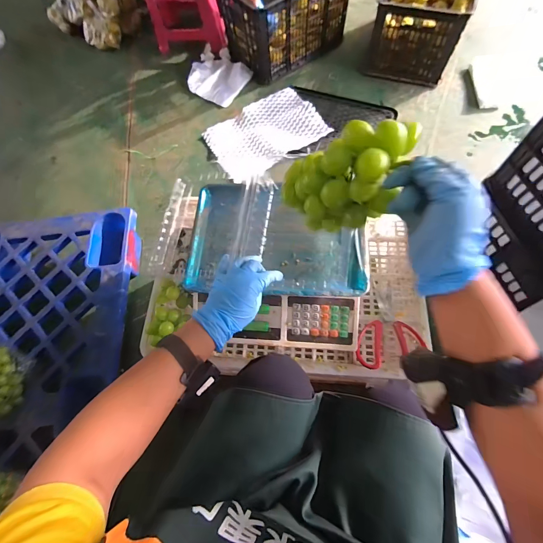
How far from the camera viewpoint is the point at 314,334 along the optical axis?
56.2 centimetres

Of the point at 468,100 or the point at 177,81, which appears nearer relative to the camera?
the point at 468,100

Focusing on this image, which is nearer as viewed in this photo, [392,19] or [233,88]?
[392,19]

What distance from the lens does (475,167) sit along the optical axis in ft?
3.608

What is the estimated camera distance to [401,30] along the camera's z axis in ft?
3.816

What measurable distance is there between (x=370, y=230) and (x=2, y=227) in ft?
3.923

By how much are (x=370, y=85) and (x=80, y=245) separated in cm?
133.3

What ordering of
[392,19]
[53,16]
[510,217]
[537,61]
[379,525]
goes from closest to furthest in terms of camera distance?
[379,525] < [510,217] < [392,19] < [537,61] < [53,16]

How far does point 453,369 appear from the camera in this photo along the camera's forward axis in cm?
25.4

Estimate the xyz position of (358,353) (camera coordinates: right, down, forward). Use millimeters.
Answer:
(169, 158, 572)

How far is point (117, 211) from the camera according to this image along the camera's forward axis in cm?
97.5

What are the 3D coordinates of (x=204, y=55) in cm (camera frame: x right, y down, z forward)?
(-32.9, -106.4, 145.1)

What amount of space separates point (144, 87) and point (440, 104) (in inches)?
52.58

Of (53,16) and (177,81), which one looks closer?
(177,81)

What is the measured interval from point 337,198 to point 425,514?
40.6 centimetres

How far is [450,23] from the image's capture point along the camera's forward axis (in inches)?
43.37

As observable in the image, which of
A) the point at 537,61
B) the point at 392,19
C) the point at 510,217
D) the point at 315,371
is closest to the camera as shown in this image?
the point at 315,371

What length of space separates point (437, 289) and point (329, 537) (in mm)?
346

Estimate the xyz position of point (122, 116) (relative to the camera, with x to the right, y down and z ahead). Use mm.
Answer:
(-679, -710, 1345)

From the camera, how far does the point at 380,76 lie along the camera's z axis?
1.296 metres

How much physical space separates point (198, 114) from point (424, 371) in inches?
55.08

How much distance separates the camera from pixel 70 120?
1318 millimetres

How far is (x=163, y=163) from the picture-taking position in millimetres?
1231
